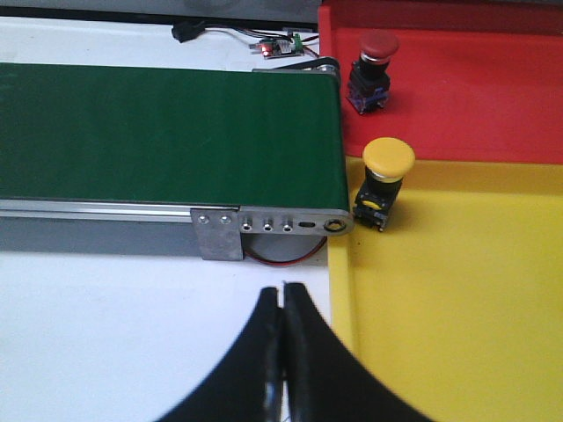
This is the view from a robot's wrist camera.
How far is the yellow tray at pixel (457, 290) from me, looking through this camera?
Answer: 33.8cm
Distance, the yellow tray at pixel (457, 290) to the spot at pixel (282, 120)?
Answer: 19.2cm
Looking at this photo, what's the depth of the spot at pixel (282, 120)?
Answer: 35.1cm
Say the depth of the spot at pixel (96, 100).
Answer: 35.9cm
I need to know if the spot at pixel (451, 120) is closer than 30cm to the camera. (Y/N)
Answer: N
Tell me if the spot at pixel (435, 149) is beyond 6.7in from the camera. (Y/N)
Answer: Y
